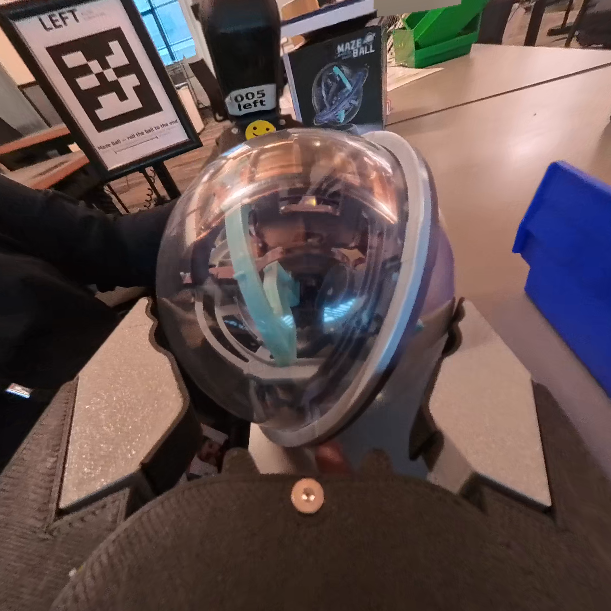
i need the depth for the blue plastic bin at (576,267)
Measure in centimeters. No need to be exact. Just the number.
16
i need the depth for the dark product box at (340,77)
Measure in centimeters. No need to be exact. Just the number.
50
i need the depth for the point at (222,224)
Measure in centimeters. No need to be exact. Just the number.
11
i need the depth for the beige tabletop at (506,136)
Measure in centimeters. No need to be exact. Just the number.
43
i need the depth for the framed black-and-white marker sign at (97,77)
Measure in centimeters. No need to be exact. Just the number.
58
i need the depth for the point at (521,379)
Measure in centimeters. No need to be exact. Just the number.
8
